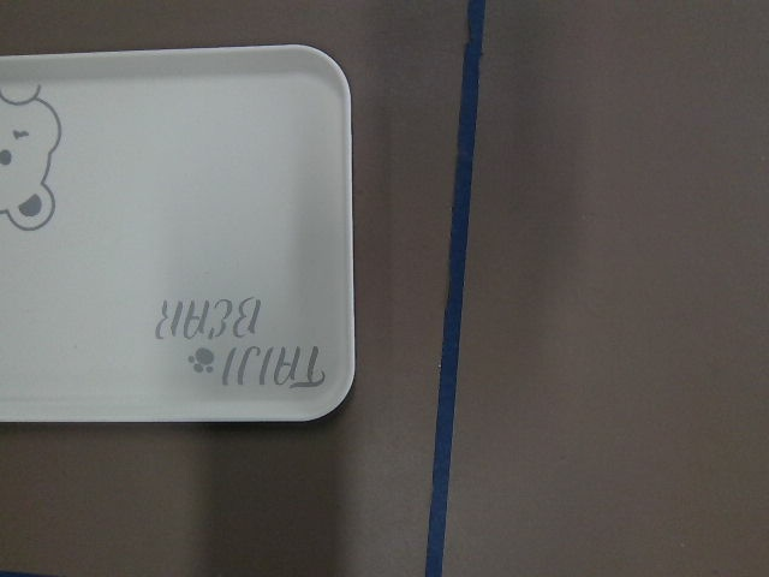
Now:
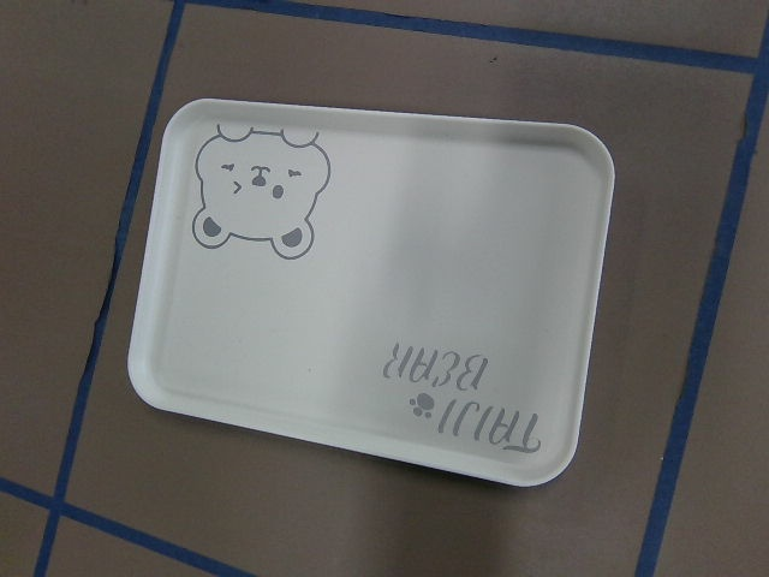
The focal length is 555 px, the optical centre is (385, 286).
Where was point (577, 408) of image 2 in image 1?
[352, 332]
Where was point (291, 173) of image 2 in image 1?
[17, 135]
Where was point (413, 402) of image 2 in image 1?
[192, 359]
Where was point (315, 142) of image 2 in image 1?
[38, 96]
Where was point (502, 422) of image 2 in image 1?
[285, 361]
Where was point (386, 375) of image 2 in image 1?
[159, 337]
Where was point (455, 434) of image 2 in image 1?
[241, 383]
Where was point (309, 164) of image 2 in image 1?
[35, 121]
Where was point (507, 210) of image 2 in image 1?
[256, 144]
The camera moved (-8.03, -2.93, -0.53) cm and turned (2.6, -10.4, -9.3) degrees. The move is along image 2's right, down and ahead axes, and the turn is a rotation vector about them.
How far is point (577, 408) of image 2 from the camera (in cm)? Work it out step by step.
Same point in image 1: (352, 332)
Lens distortion: small
Corrected for the turn = (352, 332) rotated by (-2.6, 10.4, 9.3) degrees = (444, 360)
Shift in x = 444 - 577 = -133 px
Pixels from centre = 444 - 385 = 59 px
Depth = (focal length × move right - pixels from centre × move ahead) / shift = (555 × (-8.03) - 59 × (-0.53)) / (-133) = (-4456.65 - (-31.27)) / (-133) = -4425.38 / (-133) = 33.3 cm
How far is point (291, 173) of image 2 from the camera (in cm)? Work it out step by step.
Same point in image 1: (17, 135)
Lens distortion: small
Corrected for the turn = (17, 135) rotated by (-2.6, 10.4, 9.3) degrees = (174, 130)
Shift in x = 174 - 291 = -117 px
Pixels from centre = 174 - 385 = -211 px
Depth = (focal length × move right - pixels from centre × move ahead) / shift = (555 × (-8.03) - (-211) × (-0.53)) / (-117) = (-4456.65 - 111.83) / (-117) = -4568.48 / (-117) = 39.0 cm
